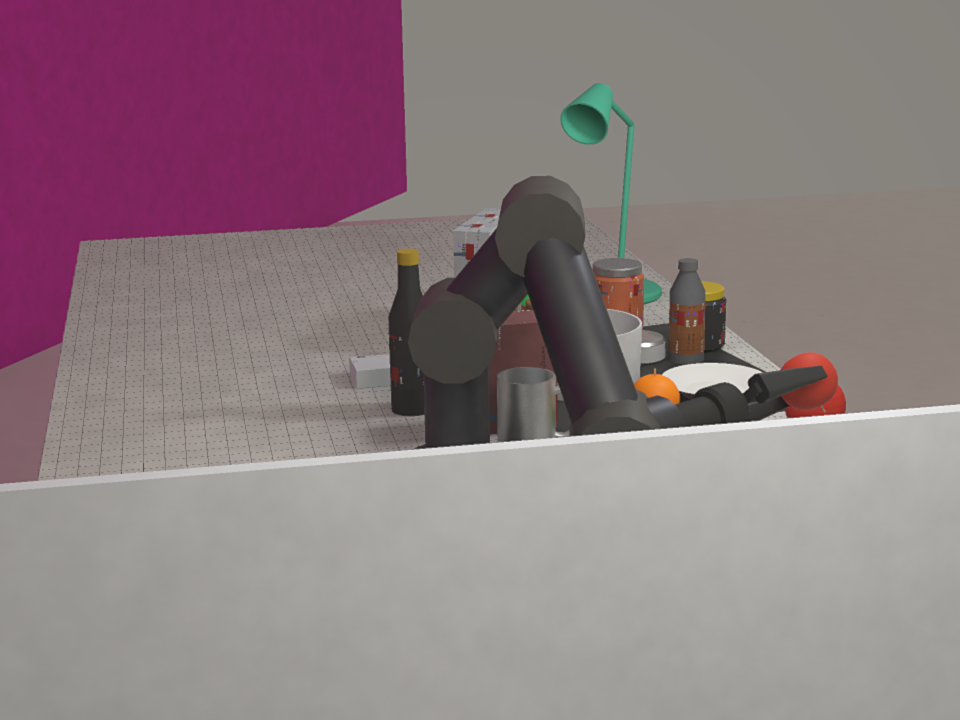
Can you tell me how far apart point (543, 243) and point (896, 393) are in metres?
2.872

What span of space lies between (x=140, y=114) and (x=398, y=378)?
343.6cm

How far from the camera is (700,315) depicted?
2.470 metres

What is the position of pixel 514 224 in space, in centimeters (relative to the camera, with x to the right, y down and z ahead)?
(4.0, -15.6, 186.8)

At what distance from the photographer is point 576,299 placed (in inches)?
72.13

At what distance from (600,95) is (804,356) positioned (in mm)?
844

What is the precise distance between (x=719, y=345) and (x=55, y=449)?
1.028 m

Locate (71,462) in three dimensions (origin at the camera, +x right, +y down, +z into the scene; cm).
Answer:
(-53.5, 13.4, 211.9)

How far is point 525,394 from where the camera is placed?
80.88 inches

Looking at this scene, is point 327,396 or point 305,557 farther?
point 327,396

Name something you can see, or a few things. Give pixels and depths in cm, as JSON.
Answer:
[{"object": "bottle", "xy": [399, 332], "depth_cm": 224.3}]

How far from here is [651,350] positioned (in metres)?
2.476

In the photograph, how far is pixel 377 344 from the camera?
2.622 m

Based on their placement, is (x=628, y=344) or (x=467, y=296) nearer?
(x=467, y=296)

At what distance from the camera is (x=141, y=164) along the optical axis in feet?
17.929

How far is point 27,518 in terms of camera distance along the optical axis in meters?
1.487

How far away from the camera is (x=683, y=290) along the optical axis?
8.062 ft

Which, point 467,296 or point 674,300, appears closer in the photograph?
point 467,296
